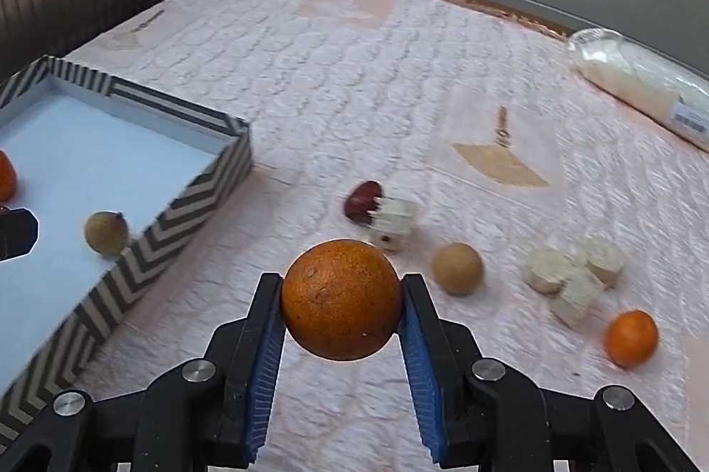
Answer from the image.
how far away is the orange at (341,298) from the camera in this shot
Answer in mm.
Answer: 101
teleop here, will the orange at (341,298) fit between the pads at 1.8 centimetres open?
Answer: No.
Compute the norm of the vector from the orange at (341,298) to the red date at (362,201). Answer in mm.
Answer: 146
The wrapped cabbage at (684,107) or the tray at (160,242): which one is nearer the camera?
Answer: tray
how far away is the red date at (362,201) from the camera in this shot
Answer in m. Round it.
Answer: 0.25
